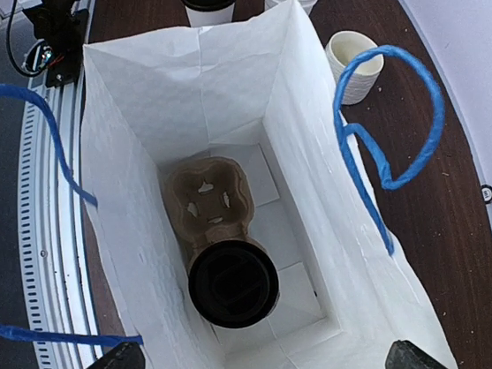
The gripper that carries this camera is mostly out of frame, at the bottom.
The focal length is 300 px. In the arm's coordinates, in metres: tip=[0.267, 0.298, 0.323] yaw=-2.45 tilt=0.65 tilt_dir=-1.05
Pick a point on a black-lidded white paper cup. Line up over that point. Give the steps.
Black-lidded white paper cup: at (206, 11)
Going straight down, the gripper lands at: (240, 306)
Gap right in the picture ≈ -0.051 m
Gap up in the picture ≈ 0.394 m
Picture right, in the arm's axes = (cos(yaw), sin(yaw)) = (cos(-2.45), sin(-2.45)) = (-0.770, -0.638)
Picture up, in the arm's axes = (-sin(yaw), cos(yaw)) = (0.638, -0.770)
Move = gap right * picture right + gap up * picture up = -0.051 * (-0.770, -0.638) + 0.394 * (0.638, -0.770) = (0.291, -0.271) m
New position = tip + move = (0.267, 0.298) + (0.291, -0.271) = (0.558, 0.027) m
Length of the move = sqrt(0.291^2 + (-0.271)^2) = 0.398 m
Already lined up (within 0.02 m)? 0.398 >= 0.02, so no
